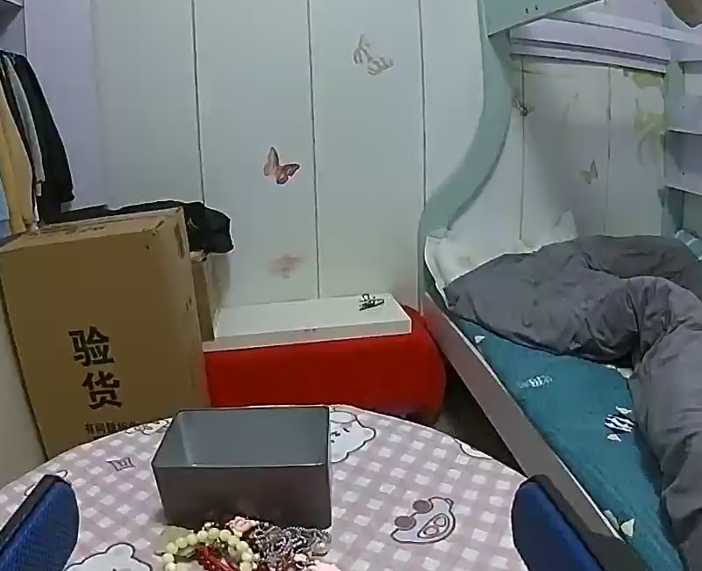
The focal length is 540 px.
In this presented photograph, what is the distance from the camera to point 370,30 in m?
1.77

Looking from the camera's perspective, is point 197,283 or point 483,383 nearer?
point 483,383

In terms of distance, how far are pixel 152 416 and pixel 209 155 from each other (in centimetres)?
94.7

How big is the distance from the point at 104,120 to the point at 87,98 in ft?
0.40

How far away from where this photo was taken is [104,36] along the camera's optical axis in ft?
5.34

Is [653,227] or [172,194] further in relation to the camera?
[653,227]

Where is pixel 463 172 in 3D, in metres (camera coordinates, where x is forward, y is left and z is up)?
(1.939, -0.416, 0.414)

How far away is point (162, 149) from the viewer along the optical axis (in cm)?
177.9

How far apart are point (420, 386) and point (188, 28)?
145.5 centimetres

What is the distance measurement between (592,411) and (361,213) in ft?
3.67

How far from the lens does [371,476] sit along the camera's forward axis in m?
0.48

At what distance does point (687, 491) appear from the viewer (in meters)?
0.67

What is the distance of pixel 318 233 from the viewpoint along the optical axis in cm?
194.5

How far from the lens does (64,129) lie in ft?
5.27

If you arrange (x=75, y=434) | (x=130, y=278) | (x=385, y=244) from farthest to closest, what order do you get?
1. (x=385, y=244)
2. (x=75, y=434)
3. (x=130, y=278)

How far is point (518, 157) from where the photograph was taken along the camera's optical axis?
1.97 m

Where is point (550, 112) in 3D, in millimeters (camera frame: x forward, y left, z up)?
(1933, -779, 674)

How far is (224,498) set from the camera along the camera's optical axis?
404 millimetres

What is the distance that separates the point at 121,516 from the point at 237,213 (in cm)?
154.2

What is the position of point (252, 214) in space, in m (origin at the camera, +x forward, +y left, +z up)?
(1.893, 0.345, 0.252)

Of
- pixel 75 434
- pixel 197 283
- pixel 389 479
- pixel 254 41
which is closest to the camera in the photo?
pixel 389 479

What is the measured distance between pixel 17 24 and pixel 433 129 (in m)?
1.53

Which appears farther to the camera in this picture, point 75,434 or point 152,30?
point 152,30
